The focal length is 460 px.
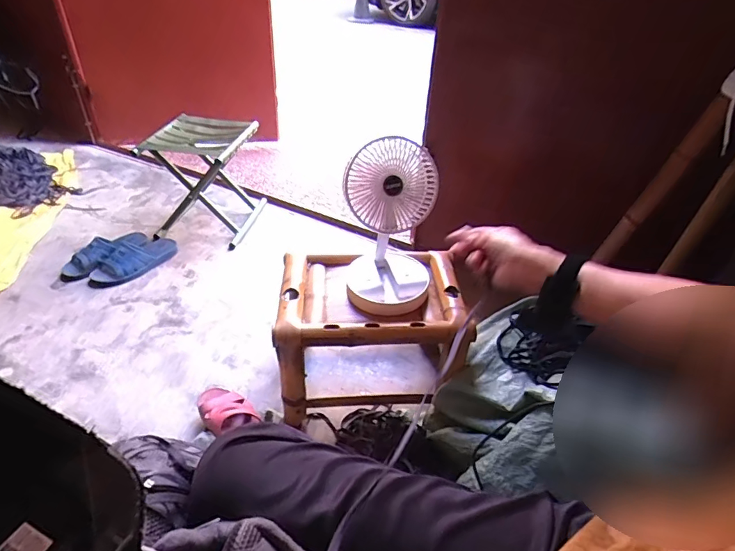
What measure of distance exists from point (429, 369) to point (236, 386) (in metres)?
0.439

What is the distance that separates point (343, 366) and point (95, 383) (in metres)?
0.553

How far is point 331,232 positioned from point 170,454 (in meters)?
1.191

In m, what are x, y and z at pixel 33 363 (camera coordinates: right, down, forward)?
(-0.762, 0.201, 1.049)

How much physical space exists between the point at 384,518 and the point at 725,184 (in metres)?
0.835

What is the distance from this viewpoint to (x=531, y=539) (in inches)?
14.55

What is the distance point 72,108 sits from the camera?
1932 mm

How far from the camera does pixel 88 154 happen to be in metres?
1.935

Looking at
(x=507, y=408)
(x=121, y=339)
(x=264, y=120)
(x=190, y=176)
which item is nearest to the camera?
(x=507, y=408)

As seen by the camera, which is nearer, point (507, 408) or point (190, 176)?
point (507, 408)

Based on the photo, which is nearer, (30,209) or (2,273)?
(2,273)

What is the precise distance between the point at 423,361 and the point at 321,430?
11.33 inches

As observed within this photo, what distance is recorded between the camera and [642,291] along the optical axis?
0.475 m

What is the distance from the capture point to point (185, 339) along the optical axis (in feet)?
3.676

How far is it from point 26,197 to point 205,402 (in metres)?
1.223

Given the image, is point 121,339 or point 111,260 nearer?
point 121,339

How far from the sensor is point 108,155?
1940 mm

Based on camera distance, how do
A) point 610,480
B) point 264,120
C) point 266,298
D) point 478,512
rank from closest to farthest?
point 478,512 < point 610,480 < point 266,298 < point 264,120

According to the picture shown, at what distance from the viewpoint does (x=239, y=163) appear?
6.545 feet

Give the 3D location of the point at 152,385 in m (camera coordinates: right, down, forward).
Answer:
(-0.473, 0.241, 1.012)

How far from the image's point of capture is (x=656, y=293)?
1.541 feet

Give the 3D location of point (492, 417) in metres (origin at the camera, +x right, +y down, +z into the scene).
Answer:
(0.218, 0.248, 0.803)

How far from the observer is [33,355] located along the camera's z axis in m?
1.062
